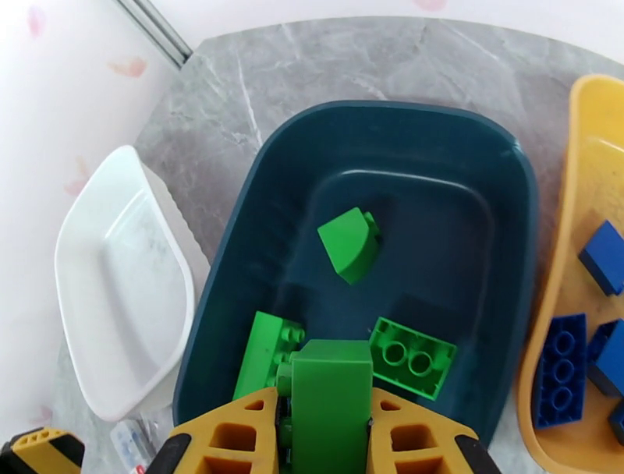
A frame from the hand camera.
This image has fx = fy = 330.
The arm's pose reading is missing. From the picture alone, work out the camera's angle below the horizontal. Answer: Approx. 60°
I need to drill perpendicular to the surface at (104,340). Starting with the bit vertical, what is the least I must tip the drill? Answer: Approx. 85°
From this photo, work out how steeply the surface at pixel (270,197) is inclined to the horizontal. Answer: Approx. 85°
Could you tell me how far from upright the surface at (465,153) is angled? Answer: Approx. 8°
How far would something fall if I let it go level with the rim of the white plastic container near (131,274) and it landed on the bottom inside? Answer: Approx. 6.3 centimetres
